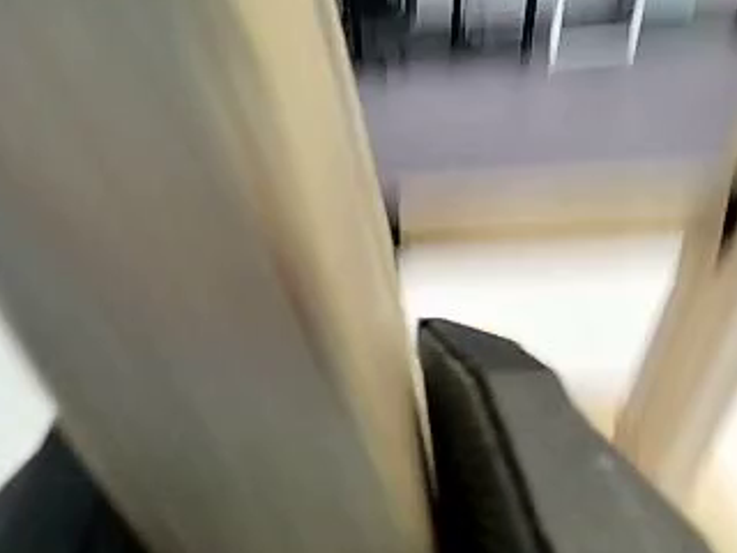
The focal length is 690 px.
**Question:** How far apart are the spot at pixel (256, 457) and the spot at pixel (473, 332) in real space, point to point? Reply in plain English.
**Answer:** The real-world distance between the spot at pixel (256, 457) and the spot at pixel (473, 332) is approximately 1.2 inches.

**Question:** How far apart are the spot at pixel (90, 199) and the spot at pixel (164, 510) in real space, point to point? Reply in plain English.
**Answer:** The real-world distance between the spot at pixel (90, 199) and the spot at pixel (164, 510) is approximately 1.1 inches.

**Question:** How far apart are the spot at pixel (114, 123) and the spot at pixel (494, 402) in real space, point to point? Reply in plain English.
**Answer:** The real-world distance between the spot at pixel (114, 123) and the spot at pixel (494, 402) is approximately 1.6 inches.

